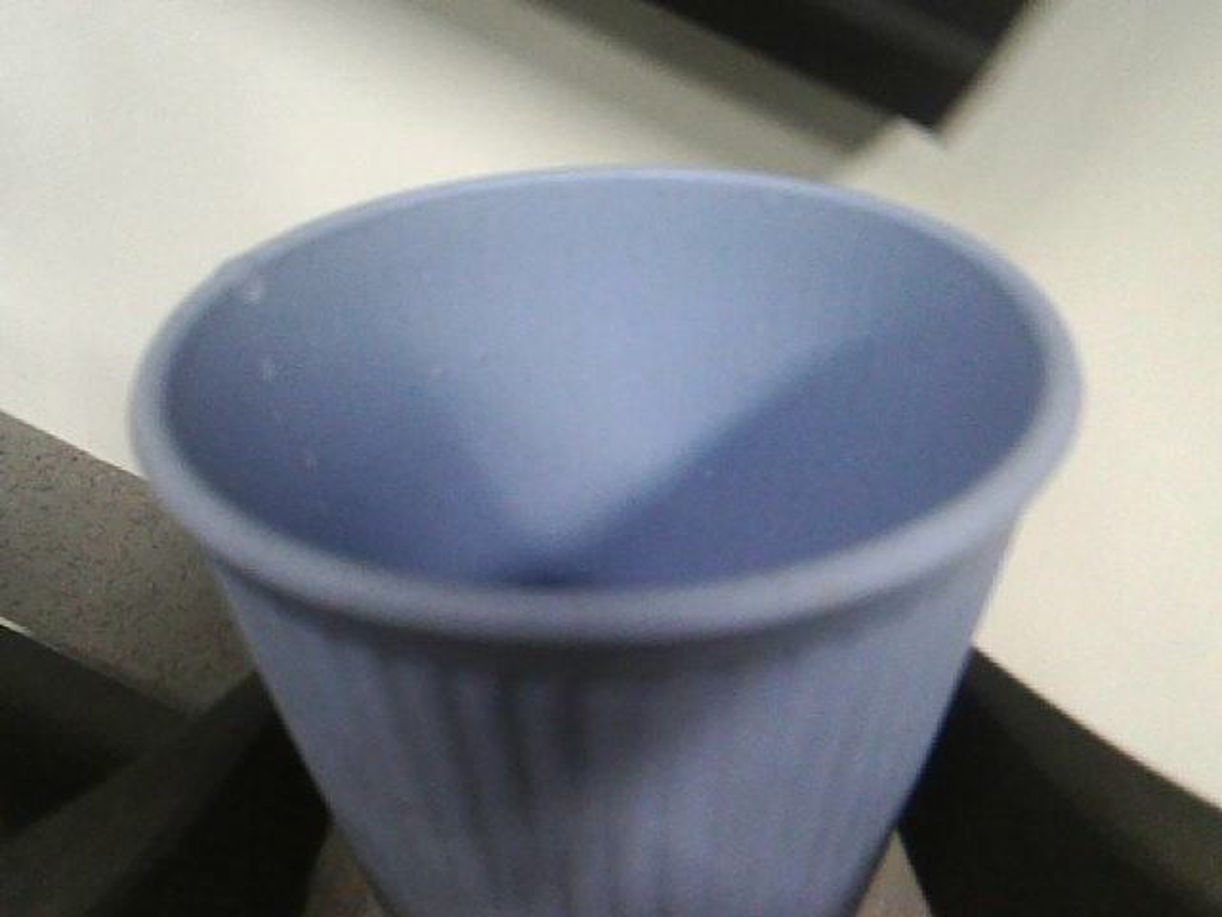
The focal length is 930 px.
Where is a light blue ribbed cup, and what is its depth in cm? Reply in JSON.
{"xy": [600, 488], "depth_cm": 13.5}
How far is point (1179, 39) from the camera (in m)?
0.292
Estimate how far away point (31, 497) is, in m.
0.430
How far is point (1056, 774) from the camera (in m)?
0.079
